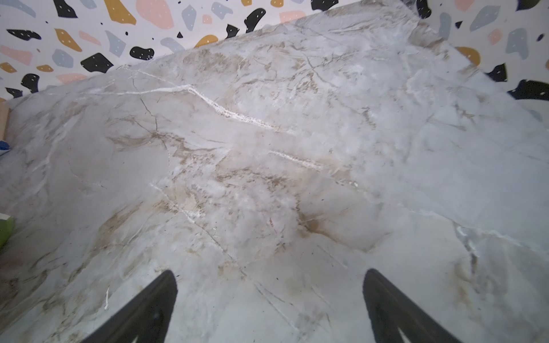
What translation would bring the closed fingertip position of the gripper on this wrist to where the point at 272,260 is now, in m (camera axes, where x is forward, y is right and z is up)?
(0.090, 0.003, -0.031)

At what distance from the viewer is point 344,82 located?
28.0cm

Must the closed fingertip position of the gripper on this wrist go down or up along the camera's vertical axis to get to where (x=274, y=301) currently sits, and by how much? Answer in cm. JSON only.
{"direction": "down", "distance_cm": 5.8}

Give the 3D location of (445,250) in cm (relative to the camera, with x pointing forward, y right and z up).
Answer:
(16.7, 15.3, -6.6)

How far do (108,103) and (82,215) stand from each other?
7.91 inches

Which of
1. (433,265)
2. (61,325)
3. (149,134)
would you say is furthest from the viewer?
(149,134)

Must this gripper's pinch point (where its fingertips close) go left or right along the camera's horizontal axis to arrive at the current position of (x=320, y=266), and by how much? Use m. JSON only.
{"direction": "right", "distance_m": 0.047}

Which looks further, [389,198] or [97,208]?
[97,208]

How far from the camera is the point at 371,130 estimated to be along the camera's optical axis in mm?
235

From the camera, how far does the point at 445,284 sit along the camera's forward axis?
6.17 inches

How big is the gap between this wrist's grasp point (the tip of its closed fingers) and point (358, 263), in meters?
0.12

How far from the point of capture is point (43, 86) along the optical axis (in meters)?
0.43

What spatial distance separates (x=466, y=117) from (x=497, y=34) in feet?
0.58

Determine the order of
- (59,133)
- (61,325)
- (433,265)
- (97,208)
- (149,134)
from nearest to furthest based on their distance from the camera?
(433,265) < (61,325) < (97,208) < (149,134) < (59,133)

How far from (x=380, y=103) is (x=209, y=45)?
1.094ft

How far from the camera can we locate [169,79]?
13.77 inches

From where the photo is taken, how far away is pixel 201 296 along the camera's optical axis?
17.9 cm

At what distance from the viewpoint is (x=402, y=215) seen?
18.5cm

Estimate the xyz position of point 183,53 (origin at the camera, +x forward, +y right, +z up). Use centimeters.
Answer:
(38.5, -17.4, 21.9)

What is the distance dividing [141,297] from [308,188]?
0.550ft

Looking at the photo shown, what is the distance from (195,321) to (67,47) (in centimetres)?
53.3

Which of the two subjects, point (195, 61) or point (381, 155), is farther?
point (195, 61)

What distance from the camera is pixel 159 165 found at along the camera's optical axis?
10.22 inches

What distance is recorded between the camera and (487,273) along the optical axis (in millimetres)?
156

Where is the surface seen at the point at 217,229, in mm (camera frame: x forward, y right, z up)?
(206, -57, -60)

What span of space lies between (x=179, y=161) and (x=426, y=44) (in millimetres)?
400

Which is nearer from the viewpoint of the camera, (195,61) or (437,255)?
(437,255)
